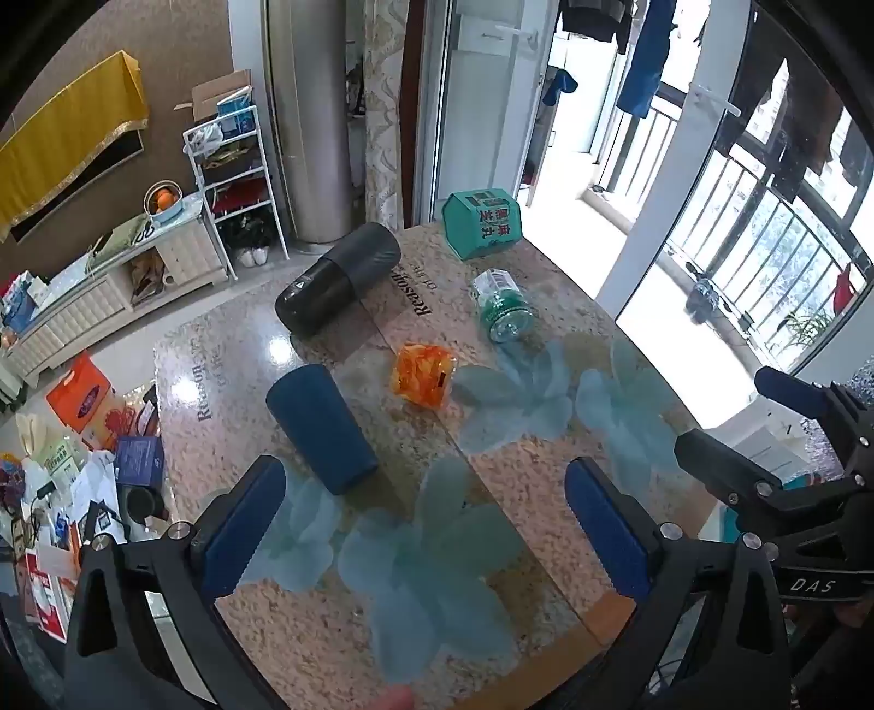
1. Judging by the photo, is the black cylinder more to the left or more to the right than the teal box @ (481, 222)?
left
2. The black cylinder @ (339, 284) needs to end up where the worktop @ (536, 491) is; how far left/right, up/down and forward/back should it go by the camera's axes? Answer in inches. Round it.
9 in right, 9 in down, 2 in back
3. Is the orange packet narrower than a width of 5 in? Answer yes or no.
yes
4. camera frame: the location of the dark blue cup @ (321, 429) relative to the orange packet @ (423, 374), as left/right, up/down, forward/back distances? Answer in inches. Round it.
4 in left, 2 in down, 2 in back
